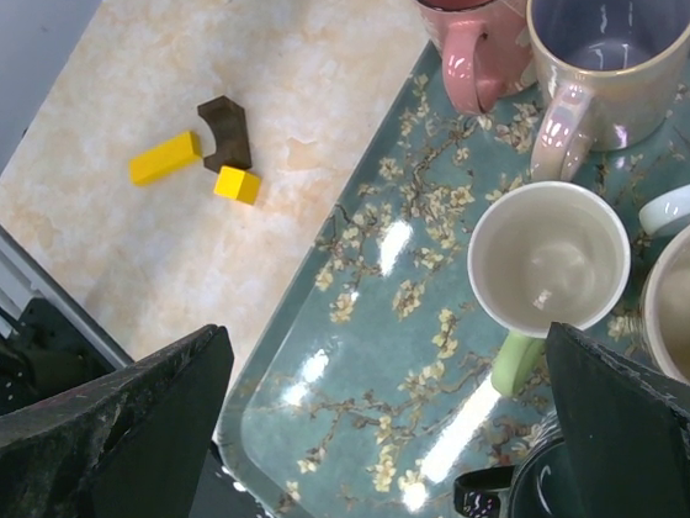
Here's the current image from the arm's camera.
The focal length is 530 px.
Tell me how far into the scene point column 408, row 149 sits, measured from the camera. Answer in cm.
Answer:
41.9
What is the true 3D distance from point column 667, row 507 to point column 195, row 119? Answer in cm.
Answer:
51.4
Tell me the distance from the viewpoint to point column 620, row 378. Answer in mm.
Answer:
97
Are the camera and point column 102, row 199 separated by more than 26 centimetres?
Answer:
Yes.
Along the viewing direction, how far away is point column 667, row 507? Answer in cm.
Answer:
7.9
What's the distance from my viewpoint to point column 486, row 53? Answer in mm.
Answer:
314
